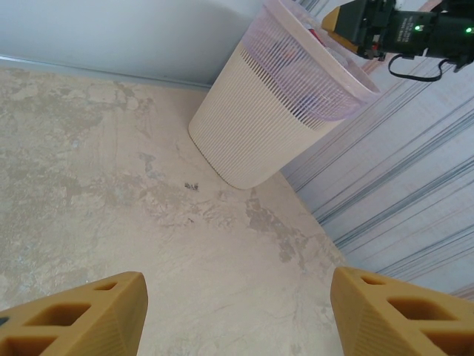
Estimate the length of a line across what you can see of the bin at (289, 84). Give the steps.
Actual size ≈ 21.2 cm
Edges: (232, 54), (310, 145)
Size in the image = √((310 − 232)² + (145 − 54)²) = 120 px
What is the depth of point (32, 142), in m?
0.38
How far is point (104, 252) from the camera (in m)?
0.35
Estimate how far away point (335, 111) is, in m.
0.46
